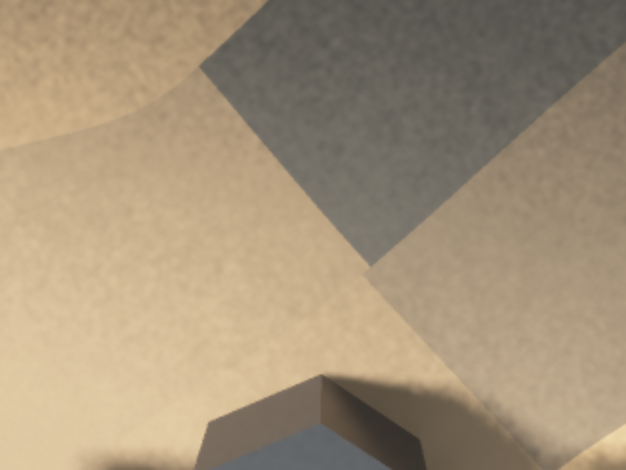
<question>Determine the distance from the spot at pixel (12,442) to the spot at pixel (249,249). (in millimetres) Reply in plain English.</question>
<answer>A straight line from the spot at pixel (12,442) to the spot at pixel (249,249) would be 56 mm long.</answer>
<question>What's the straight distance from the spot at pixel (56,203) over to the spot at pixel (355,249) (millimetres)? Reply in plain English.</question>
<answer>The direct distance between the spot at pixel (56,203) and the spot at pixel (355,249) works out to 51 mm.</answer>
<question>how far is the spot at pixel (327,405) from the spot at pixel (220,394) in real life
(in millimetres) Reply in plain English.</question>
<answer>The estimated distance from the spot at pixel (327,405) to the spot at pixel (220,394) is 23 mm.</answer>
<question>How much distance separates the camera from the spot at pixel (220,394) (millimetres)? Reply in plain English.</question>
<answer>The distance between the camera and the spot at pixel (220,394) comes out to 154 mm.</answer>
